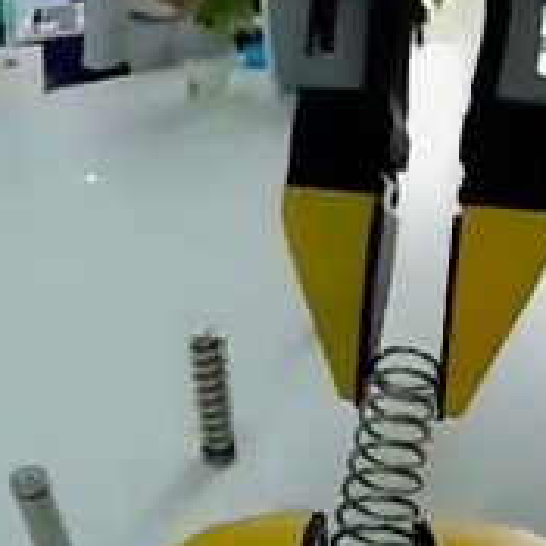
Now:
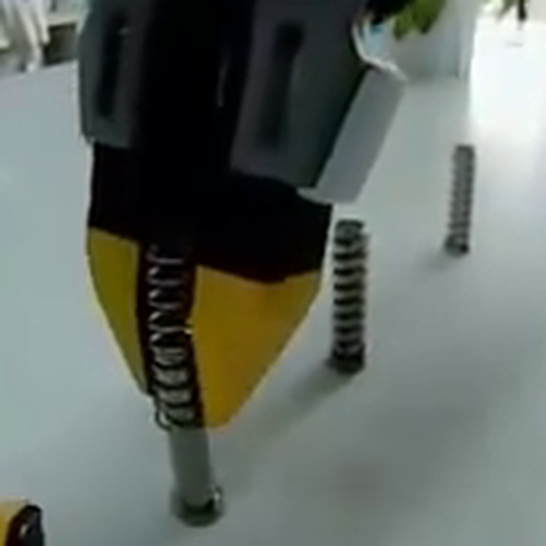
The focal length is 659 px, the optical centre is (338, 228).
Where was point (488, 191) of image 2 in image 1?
hidden
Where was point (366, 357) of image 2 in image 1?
[237, 451]
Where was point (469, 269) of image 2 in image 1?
hidden
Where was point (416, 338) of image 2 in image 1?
[290, 422]
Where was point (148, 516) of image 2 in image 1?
out of view
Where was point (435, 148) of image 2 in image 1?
hidden
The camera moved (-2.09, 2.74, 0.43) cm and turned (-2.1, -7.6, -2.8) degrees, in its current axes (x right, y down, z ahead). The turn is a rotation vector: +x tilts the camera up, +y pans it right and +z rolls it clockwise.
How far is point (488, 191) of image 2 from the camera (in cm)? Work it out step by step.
In image 1: hidden, so can't triangulate
Estimated depth ≈ 45.9 cm
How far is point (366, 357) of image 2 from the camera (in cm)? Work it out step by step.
In image 1: (237, 451)
Lens distortion: too large to triangulate
Estimated depth ≈ 26.4 cm
